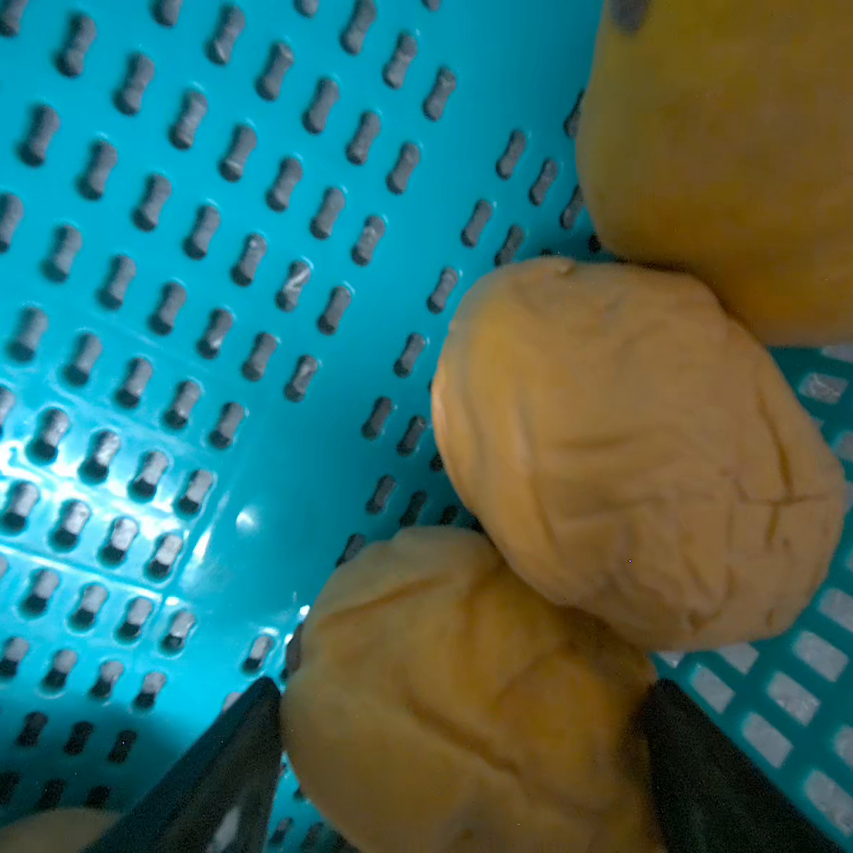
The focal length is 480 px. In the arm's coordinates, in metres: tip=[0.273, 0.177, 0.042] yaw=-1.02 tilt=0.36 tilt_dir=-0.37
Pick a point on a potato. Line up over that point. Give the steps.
Potato: pixel (462, 744)
Spot straight below the gripper: (474, 699)
Error right in the image ≈ -0.006 m
Error up in the image ≈ 0.007 m, after correcting for the viewing angle (in raw pixels, the point is below the landing spot)
Image right, in the arm's axes = (cos(yaw), sin(yaw)) = (cos(-1.02), sin(-1.02)) = (0.523, -0.852)
Image up, in the arm's axes = (-sin(yaw), cos(yaw)) = (0.852, 0.523)
Move = error right × image right + error up × image up = -0.006 × (0.523, -0.852) + 0.007 × (0.852, 0.523) = (0.003, 0.009) m
New position = tip + move = (0.273, 0.177) + (0.003, 0.009) = (0.276, 0.186) m
Distance to move = √(0.003² + 0.009²) = 0.009 m
Lined up before moving (within 0.02 m)? 0.009 < 0.02, so yes
